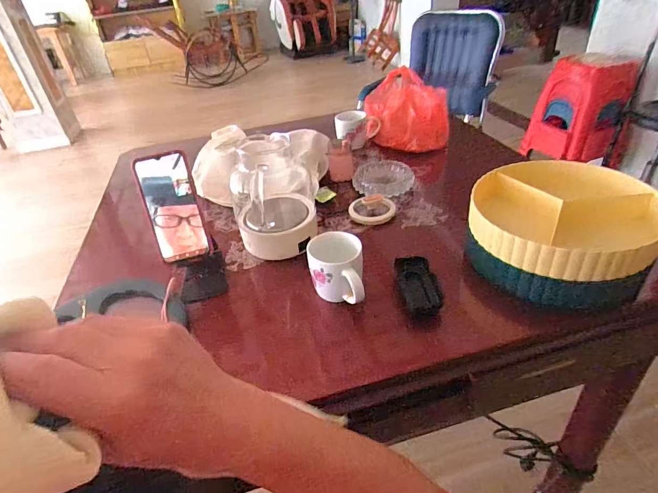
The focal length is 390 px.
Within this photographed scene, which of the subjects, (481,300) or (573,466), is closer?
(481,300)

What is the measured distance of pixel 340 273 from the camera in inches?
21.37

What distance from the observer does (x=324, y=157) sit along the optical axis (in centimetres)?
88.2

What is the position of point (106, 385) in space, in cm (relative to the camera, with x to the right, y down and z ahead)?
(-10.8, 6.7, 18.9)

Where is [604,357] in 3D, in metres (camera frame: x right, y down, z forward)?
(0.493, 0.199, 0.723)

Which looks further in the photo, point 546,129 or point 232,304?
point 546,129

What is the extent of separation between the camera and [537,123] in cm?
225.0

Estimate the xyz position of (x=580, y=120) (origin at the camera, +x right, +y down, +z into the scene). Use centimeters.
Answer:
(129.5, -65.4, 205.9)

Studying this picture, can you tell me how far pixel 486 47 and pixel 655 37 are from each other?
2.733 ft

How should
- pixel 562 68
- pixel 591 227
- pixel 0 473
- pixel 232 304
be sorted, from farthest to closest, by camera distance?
pixel 562 68 → pixel 232 304 → pixel 591 227 → pixel 0 473

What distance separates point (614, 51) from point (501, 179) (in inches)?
77.62

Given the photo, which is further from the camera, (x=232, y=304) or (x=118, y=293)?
(x=232, y=304)

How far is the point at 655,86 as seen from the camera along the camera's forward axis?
188.4 centimetres

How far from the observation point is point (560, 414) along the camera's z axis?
0.891 metres

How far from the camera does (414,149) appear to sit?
95.9cm

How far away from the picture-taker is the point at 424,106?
37.20 inches

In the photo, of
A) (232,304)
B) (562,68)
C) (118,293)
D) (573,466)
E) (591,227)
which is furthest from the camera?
(562,68)

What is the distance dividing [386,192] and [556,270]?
37.0 cm

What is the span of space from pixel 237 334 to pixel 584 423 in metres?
0.753

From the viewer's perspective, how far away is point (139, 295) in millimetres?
632

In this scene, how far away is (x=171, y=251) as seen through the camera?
1.924 ft

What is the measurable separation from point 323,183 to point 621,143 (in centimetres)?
197.5

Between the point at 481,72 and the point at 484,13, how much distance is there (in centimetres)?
22.9
